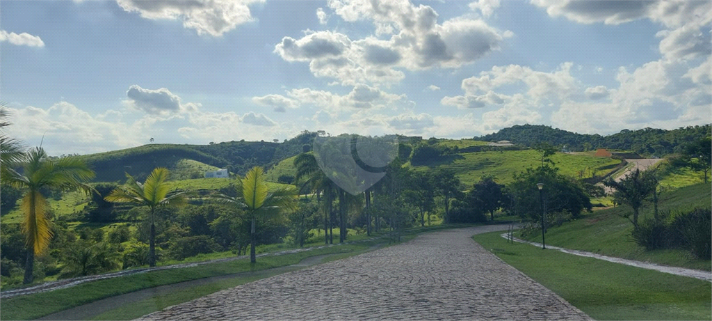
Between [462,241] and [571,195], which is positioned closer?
[462,241]

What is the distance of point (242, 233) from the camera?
34.8 meters

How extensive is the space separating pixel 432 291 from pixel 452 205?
64.3 m

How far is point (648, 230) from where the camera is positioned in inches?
848

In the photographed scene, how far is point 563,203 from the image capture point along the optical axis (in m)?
49.0

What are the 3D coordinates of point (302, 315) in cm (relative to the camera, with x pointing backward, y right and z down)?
(-1121, -130, 380)

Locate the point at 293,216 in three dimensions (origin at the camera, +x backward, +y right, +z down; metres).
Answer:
(-43.22, -5.88, 5.32)

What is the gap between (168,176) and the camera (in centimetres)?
2442

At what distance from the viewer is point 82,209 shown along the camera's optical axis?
70812mm

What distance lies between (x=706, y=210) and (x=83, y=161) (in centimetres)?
2569

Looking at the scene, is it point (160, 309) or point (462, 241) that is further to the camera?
point (462, 241)

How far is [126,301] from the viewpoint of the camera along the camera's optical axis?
45.1 ft

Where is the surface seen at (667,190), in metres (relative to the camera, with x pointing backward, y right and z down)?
(-44.44, 30.27, 2.90)

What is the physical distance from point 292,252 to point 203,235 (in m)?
14.5

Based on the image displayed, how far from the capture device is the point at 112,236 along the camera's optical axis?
4206 cm

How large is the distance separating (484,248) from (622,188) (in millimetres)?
10669

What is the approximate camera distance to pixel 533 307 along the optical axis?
11922 millimetres

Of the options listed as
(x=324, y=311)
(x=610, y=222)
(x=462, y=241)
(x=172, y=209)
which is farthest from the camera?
(x=172, y=209)

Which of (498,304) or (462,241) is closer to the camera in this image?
(498,304)

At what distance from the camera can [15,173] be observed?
16.1m

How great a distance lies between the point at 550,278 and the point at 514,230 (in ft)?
125

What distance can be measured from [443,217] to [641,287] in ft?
215

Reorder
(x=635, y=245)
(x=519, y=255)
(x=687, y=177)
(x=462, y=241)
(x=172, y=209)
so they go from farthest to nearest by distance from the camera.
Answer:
(x=687, y=177) > (x=172, y=209) > (x=462, y=241) > (x=519, y=255) > (x=635, y=245)
